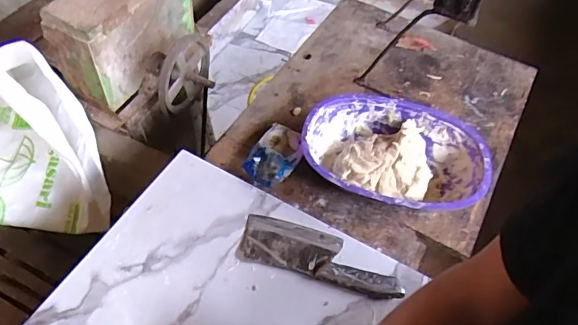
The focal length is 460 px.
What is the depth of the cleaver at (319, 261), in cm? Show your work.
Edge pixels: (239, 242), (405, 291)
Physical size ≈ 26.3 cm
Size in the image = √((405 − 239)² + (291 − 242)²) = 173 px
Distance from the camera = focal length × physical size / size in the image = 460 × 26.3 / 173 = 69.9 cm
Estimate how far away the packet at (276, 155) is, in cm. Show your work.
Edge pixels: (297, 132), (253, 182)
Physical size ≈ 11.8 cm
Size in the image = √((297 − 253)² + (182 − 132)²) = 67 px
Distance from the camera = focal length × physical size / size in the image = 460 × 11.8 / 67 = 81.0 cm
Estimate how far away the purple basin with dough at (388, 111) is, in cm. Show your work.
Edge pixels: (303, 122), (494, 176)
Physical size ≈ 34.4 cm
Size in the image = √((494 − 303)² + (176 − 122)²) = 198 px
Distance from the camera = focal length × physical size / size in the image = 460 × 34.4 / 198 = 79.9 cm
